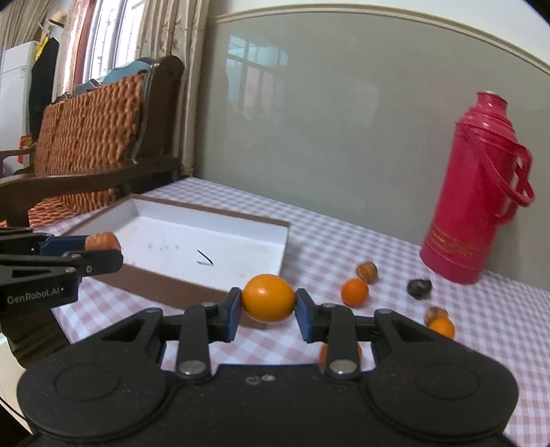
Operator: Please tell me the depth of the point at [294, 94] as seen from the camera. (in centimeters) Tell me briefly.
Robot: It's 58.2 cm away.
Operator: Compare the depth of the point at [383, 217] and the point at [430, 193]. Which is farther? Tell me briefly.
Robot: The point at [383, 217] is further away.
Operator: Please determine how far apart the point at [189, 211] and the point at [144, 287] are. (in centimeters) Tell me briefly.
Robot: That's roughly 20.6 cm.
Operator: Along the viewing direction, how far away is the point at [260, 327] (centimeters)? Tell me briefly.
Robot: Roughly 26.7 cm.
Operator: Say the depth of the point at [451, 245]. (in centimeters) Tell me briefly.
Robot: Close to 38.5 cm.
